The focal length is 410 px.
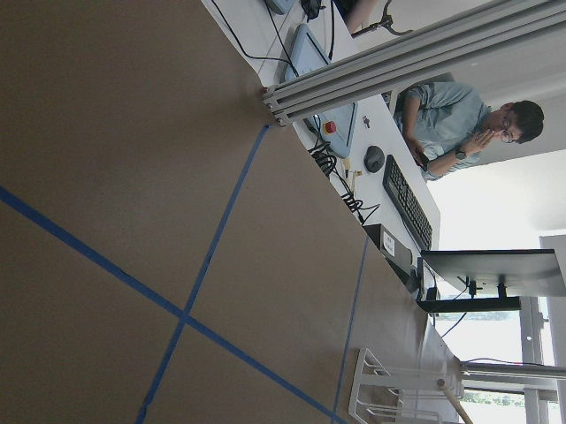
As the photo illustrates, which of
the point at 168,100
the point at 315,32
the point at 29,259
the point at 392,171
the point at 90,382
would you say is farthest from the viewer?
the point at 392,171

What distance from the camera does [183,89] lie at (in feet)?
1.793

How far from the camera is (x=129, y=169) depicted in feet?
1.519

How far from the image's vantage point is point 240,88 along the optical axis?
2.111ft

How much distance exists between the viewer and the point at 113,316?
0.422m

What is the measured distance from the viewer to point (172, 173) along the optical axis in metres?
0.513

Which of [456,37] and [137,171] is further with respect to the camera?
[456,37]

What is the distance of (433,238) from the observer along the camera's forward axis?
1.698m

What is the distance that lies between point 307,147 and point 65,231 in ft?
2.209

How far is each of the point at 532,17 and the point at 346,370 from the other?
2.083ft

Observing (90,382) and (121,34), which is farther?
(121,34)

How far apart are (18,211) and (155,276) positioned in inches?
6.18

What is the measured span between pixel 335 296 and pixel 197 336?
0.353 meters

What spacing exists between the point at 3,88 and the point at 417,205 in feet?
4.667

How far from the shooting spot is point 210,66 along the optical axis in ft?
1.954

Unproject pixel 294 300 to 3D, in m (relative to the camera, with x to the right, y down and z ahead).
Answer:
(0.019, 0.144, 0.684)

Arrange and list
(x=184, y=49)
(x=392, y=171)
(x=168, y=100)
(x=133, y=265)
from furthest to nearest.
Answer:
(x=392, y=171) → (x=184, y=49) → (x=168, y=100) → (x=133, y=265)

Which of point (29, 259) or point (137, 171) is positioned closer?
point (29, 259)

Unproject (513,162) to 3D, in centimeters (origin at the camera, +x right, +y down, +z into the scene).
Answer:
(123.9, -28.2, 221.2)

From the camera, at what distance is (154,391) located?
447 mm

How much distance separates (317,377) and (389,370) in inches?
11.54

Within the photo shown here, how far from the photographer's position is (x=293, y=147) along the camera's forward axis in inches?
29.26

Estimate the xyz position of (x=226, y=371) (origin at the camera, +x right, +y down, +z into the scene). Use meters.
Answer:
(-0.074, 0.206, 0.538)
